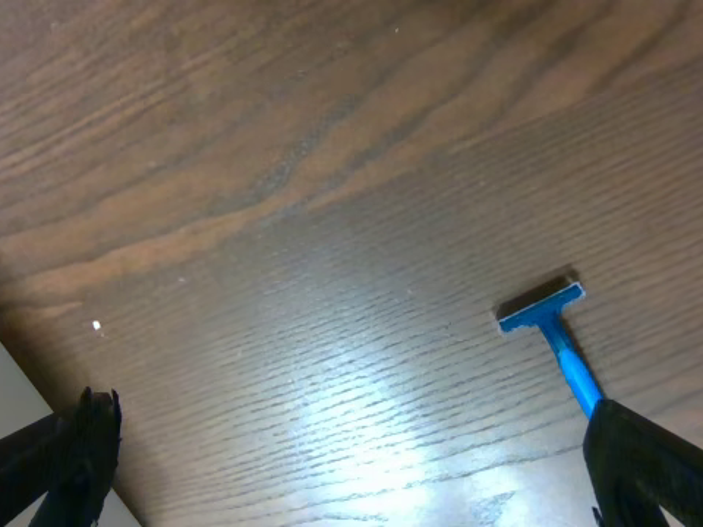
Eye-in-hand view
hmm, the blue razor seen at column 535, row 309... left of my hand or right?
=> Right
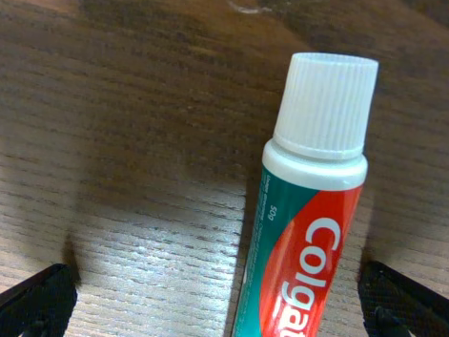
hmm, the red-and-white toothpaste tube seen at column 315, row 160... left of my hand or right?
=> Right
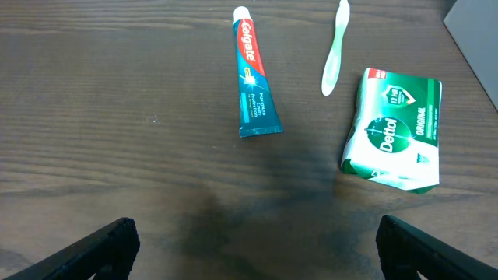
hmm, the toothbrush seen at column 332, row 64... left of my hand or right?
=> Right
